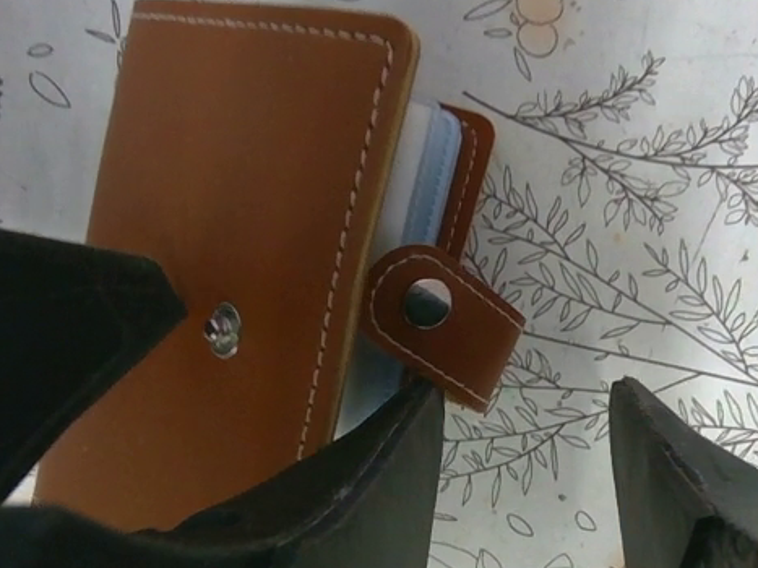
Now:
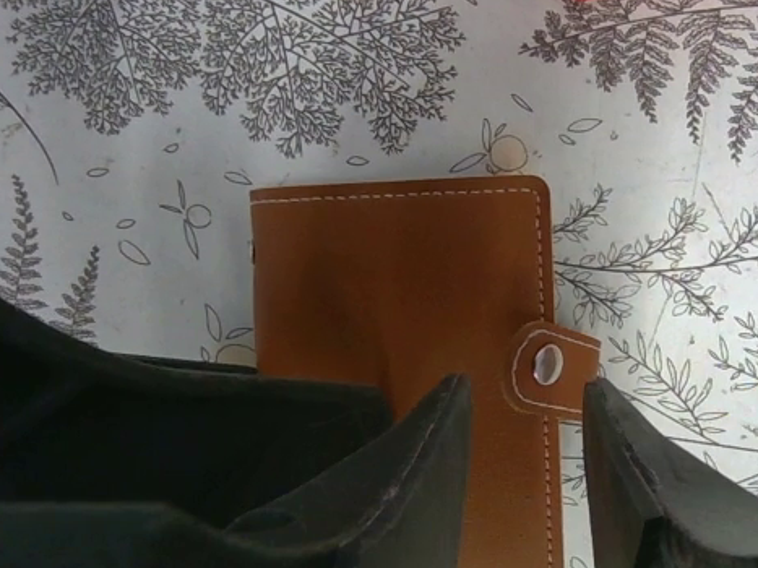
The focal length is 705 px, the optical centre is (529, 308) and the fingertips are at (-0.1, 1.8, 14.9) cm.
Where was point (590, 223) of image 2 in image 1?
[633, 99]
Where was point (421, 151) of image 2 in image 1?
out of view
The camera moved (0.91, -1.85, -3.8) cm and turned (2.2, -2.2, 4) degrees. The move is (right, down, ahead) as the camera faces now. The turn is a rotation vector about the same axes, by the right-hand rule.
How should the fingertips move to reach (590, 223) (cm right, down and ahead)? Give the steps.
Same point in image 1: (633, 99)
Lens distortion: small
With the camera's turn undone = (633, 99) rotated by (-2.2, 2.2, -4) degrees = (646, 119)
Parallax in y = 119 - 223 = -104 px
Pixels from centre = 119 - 308 = -189 px
Depth = (focal length · move down - pixels from centre · move ahead) / parallax = (705 · (-1.85) - (-189) · (-3.8)) / (-104) = (-1304.25 - 718.2) / (-104) = -2022.45 / (-104) = 19.4 cm
Right of the camera = (x - centre x) · depth / focal length = (590 - 529) · 19.4 / 705 = 1.7 cm
Down from the camera = (y - centre y) · depth / focal length = (223 - 308) · 19.4 / 705 = -2.3 cm
Offset = (right, down, depth) - fingertips = (1.7, -2.3, 19.4) - (-0.1, 1.8, 14.9) = (1.8, -4.1, 4.5) cm
Would the fingertips close on that exact spot? no
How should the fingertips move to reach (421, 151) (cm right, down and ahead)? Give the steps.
Same point in image 1: out of view, so can't triangulate
Estimated depth ≈ 19.0 cm
Right of the camera = (x - centre x) · depth / focal length = (421 - 529) · 19.0 / 705 = -2.9 cm
Down from the camera = (y - centre y) · depth / focal length = (151 - 308) · 19.0 / 705 = -4.2 cm
Offset = (right, down, depth) - fingertips = (-2.9, -4.2, 19.0) - (-0.1, 1.8, 14.9) = (-2.8, -6.0, 4.1) cm
Would the fingertips close on that exact spot? no
